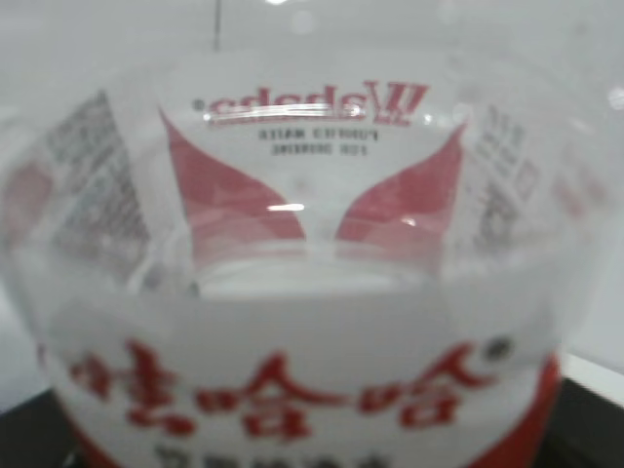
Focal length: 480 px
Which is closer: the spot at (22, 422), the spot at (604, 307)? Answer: That's the spot at (22, 422).
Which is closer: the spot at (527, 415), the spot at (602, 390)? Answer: That's the spot at (527, 415).
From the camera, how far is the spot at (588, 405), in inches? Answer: It's about 2.7 inches away.
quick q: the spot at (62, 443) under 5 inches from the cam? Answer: yes
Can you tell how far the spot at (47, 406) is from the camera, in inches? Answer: Approximately 2.8 inches.
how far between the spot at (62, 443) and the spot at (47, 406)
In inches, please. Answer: approx 0.5 inches
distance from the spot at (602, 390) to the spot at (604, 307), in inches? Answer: Approximately 2.2 inches.
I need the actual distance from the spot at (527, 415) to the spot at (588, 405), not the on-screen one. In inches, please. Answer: About 0.4 inches, straight-line.
